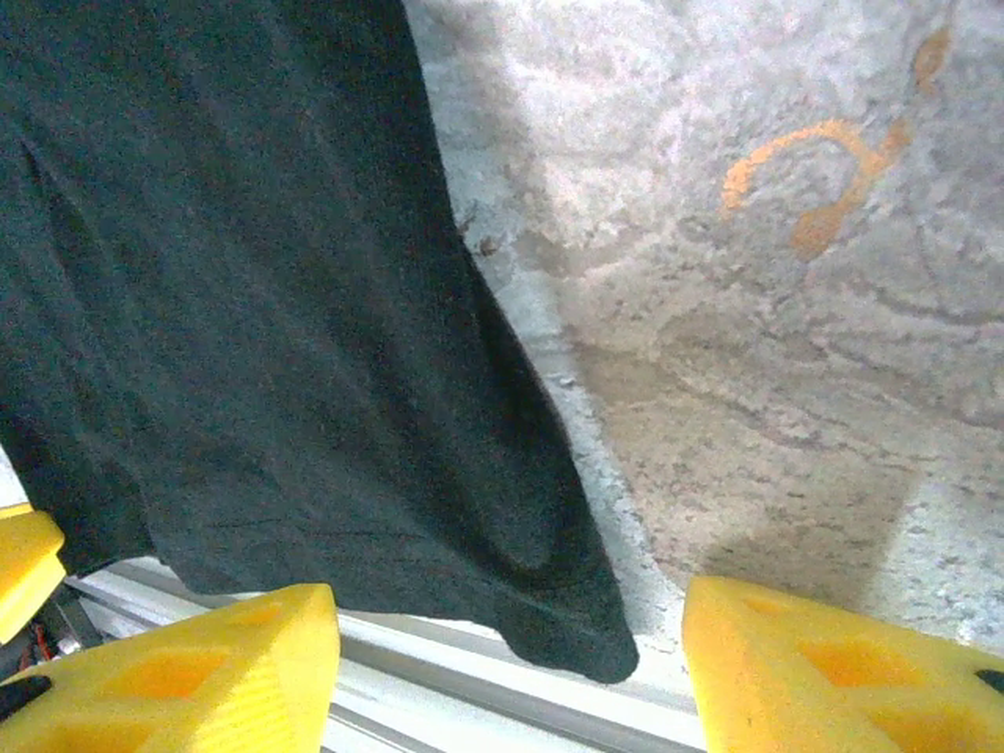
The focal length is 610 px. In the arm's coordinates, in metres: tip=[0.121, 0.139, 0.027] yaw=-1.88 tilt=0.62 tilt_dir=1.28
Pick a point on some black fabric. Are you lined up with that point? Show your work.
Black fabric: at (270, 385)
Going straight down, the gripper lands at: (528, 589)
Gap right in the picture: about -0.069 m
Gap up in the picture: about 0.016 m
Picture right, in the arm's axes = (cos(yaw), sin(yaw)) = (cos(-1.88), sin(-1.88)) = (-0.304, -0.953)
Picture up, in the arm's axes = (-sin(yaw), cos(yaw)) = (0.953, -0.304)
Move = gap right * picture right + gap up * picture up = -0.069 * (-0.304, -0.953) + 0.016 * (0.953, -0.304) = (0.036, 0.061) m
New position = tip + move = (0.121, 0.139) + (0.036, 0.061) = (0.157, 0.200) m
Length of the move = sqrt(0.036^2 + 0.061^2) = 0.071 m
Lined up (within 0.02 m)? 0.071 >= 0.02, so no
